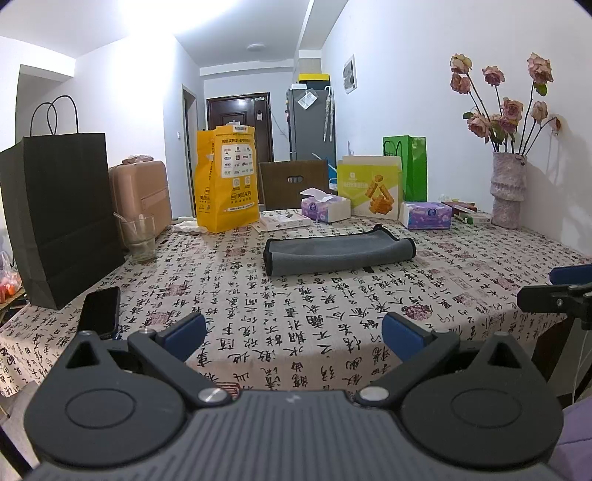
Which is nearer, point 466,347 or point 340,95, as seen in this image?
point 466,347

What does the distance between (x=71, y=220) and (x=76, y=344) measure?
0.51 metres

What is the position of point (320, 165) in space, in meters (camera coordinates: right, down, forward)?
(0.153, -0.465, 1.544)

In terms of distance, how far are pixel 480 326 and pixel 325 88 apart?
11.528 ft

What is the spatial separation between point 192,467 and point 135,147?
332.1 centimetres

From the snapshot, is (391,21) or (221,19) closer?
(391,21)

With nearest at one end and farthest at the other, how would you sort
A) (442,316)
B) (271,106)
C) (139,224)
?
(442,316), (139,224), (271,106)

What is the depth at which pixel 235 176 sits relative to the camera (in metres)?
0.76

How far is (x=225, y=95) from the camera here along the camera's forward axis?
4507 millimetres

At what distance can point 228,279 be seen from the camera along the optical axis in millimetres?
488

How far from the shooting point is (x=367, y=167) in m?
0.82

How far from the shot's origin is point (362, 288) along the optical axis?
43.0 cm

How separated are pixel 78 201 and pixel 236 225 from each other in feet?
1.56

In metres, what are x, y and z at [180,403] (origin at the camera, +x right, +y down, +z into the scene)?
(-0.026, 0.036, 0.053)

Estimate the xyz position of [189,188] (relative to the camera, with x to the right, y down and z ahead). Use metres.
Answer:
(-1.505, -0.838, 3.733)

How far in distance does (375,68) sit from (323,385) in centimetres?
218.1

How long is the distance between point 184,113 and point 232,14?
5.191 ft

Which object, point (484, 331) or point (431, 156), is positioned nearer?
point (484, 331)

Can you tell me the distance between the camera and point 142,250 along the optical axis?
0.59 metres

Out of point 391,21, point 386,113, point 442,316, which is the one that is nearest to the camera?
point 442,316

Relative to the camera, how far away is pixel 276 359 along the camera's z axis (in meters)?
0.29

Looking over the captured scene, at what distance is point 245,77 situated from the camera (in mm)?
4424

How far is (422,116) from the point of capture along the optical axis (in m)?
1.31
